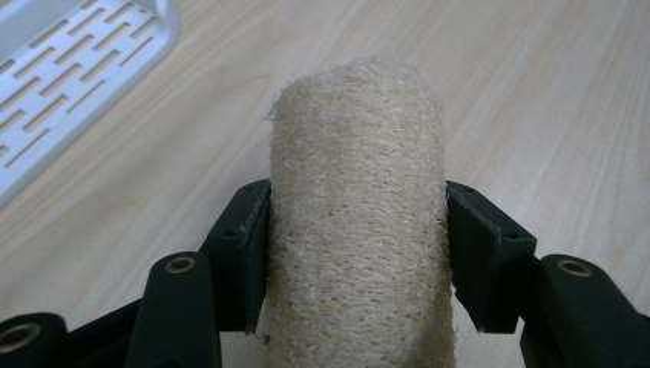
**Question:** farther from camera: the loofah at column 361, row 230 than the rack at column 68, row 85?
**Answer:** No

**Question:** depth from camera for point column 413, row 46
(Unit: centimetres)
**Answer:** Somewhere near 17 centimetres.

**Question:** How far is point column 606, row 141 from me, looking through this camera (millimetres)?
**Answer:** Point column 606, row 141 sits about 151 millimetres away.

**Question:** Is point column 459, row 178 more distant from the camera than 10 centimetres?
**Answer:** Yes

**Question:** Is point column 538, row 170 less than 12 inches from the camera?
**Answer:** Yes

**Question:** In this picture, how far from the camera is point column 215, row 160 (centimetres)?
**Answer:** Roughly 14 centimetres.

